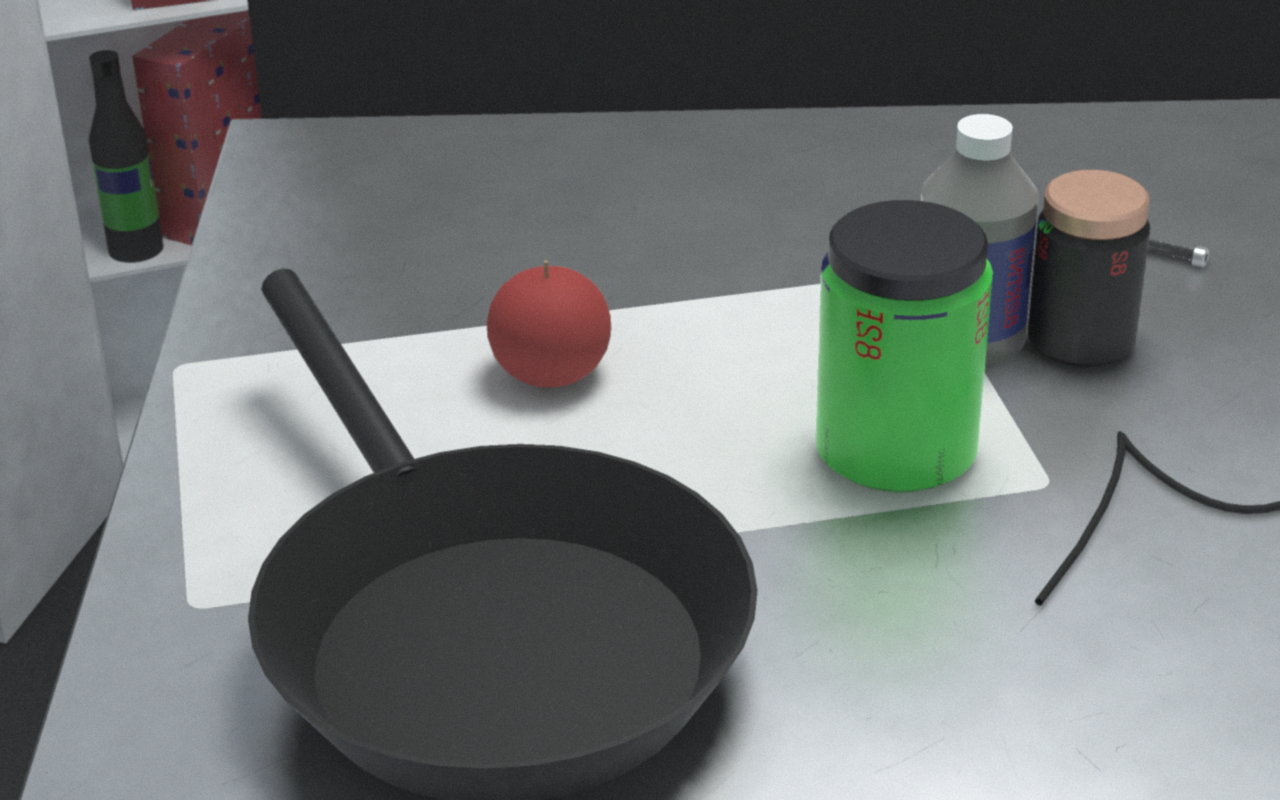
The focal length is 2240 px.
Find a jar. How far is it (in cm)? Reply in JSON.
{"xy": [902, 345], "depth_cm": 113.1}
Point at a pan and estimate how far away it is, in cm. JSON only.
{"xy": [493, 603], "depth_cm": 111.3}
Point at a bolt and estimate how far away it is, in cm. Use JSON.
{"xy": [1181, 252], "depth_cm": 137.6}
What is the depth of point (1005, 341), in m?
1.286
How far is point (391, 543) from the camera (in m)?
1.138
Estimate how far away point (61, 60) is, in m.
2.449
